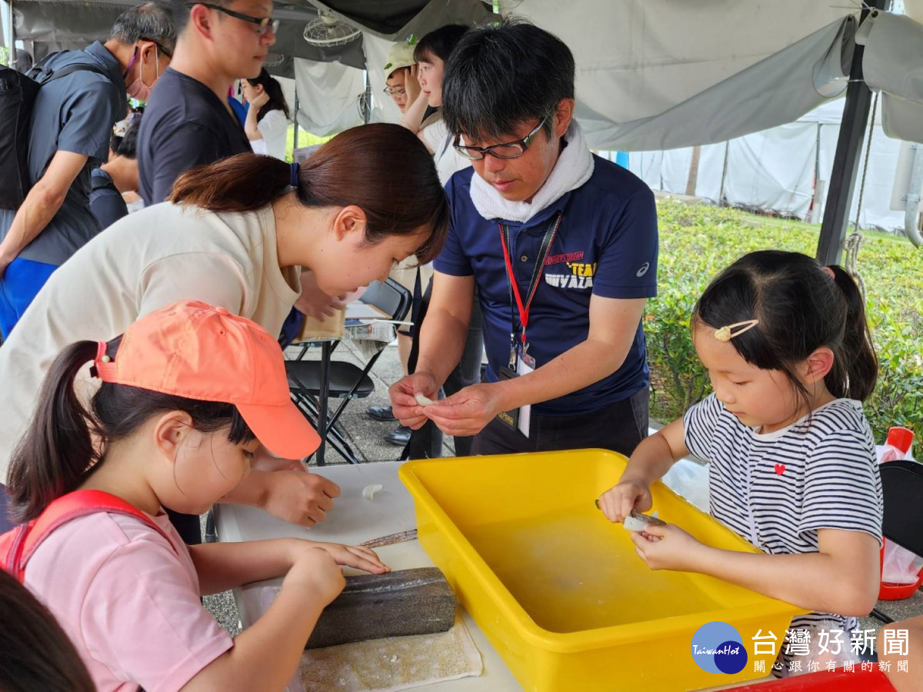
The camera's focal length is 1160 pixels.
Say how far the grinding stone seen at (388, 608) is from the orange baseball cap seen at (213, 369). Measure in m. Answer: 0.37 meters
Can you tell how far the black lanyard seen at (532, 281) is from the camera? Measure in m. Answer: 2.01 meters
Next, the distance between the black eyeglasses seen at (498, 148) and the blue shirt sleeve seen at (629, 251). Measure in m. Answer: 0.28 meters
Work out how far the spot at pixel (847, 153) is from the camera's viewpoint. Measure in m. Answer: 2.75 meters
